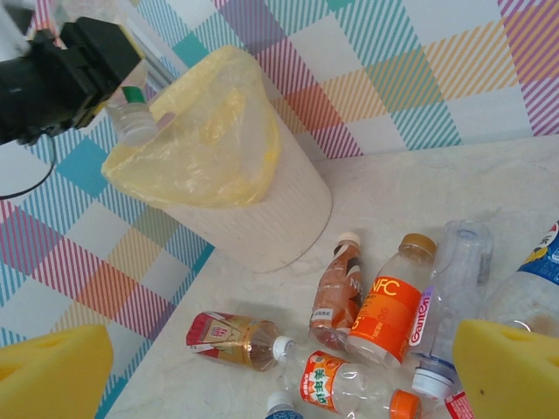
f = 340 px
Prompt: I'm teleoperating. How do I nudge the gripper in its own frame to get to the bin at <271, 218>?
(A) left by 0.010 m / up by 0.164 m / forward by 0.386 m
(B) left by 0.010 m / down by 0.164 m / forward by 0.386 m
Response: B

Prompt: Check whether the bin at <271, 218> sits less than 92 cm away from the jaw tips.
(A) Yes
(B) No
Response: A

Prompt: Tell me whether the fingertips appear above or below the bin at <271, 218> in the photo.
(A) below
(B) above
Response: A

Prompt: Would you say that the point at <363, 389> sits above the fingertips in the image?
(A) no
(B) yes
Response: A

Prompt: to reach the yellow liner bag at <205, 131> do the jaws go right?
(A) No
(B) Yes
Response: A

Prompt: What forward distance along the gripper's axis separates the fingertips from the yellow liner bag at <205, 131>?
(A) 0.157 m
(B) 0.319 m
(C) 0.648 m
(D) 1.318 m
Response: B

